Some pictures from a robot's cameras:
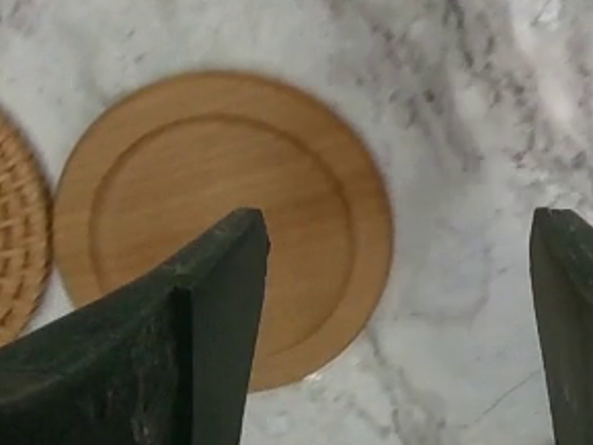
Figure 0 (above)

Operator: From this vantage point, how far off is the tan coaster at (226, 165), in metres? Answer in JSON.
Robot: {"estimate_m": 0.218}
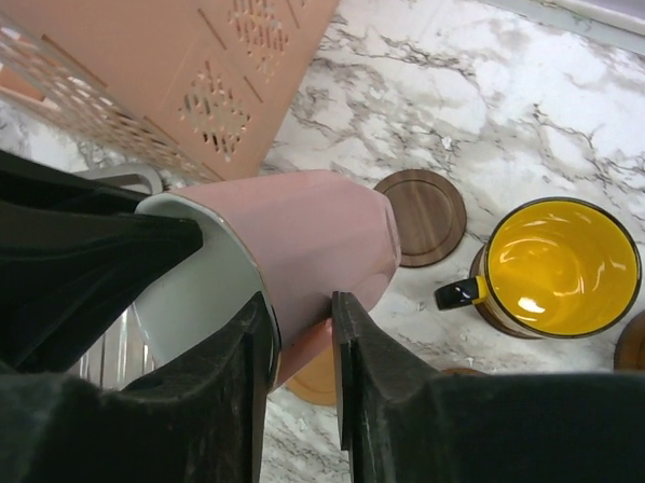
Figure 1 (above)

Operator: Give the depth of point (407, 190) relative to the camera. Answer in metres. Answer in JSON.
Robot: {"estimate_m": 0.382}
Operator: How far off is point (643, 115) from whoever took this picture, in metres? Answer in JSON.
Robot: {"estimate_m": 0.357}
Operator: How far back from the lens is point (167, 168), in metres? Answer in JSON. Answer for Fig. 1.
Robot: {"estimate_m": 0.439}
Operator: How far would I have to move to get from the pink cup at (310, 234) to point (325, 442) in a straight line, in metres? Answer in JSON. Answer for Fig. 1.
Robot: {"estimate_m": 0.269}
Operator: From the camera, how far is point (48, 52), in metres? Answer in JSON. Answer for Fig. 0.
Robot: {"estimate_m": 0.219}
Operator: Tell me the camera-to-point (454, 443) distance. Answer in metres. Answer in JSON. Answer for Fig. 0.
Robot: {"estimate_m": 0.243}
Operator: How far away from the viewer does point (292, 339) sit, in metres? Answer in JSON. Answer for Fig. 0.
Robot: {"estimate_m": 0.232}
